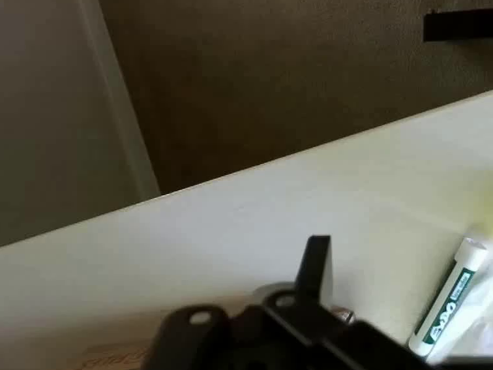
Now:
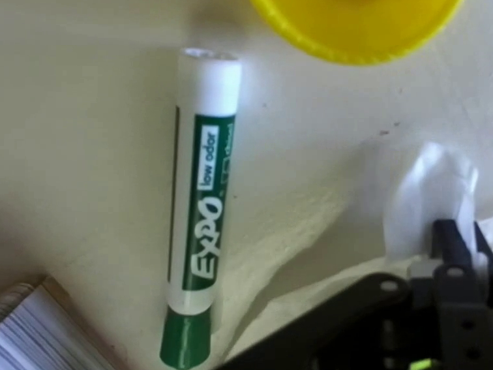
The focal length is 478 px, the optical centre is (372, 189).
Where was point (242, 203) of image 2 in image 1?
[462, 310]
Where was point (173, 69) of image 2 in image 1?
[454, 242]
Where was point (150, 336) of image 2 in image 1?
hidden
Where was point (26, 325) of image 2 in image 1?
hidden
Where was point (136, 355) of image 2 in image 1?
hidden
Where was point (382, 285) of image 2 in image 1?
on the gripper
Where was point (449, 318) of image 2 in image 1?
on the gripper
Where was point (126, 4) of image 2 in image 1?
[446, 212]
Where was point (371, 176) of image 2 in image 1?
out of view
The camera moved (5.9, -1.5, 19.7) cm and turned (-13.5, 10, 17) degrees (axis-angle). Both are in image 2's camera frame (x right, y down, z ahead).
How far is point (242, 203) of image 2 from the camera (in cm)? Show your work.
Match in image 1: (462, 310)
Lens distortion: small
Corrected for the turn = (462, 310) rotated by (13.5, -10, -17) degrees = (391, 177)
Disparity in x = 391 - 242 = 149 px
Pixels from centre = 391 - 372 = 19 px
Depth = (focal length * move right - pixels from centre * move ahead) / disparity = (478 * 5.9 - 19 * 19.7) / 149 = (2820.2 - 374.3) / 149 = 2445.9 / 149 = 16.4 cm
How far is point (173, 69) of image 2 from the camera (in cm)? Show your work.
Match in image 1: (454, 242)
Lens distortion: small
Corrected for the turn = (454, 242) rotated by (13.5, -10, -17) degrees = (366, 116)
Disparity in x = 366 - 173 = 193 px
Pixels from centre = 366 - 372 = -6 px
Depth = (focal length * move right - pixels from centre * move ahead) / disparity = (478 * 5.9 - (-6) * 19.7) / 193 = (2820.2 - (-118.2)) / 193 = 2938.4 / 193 = 15.2 cm
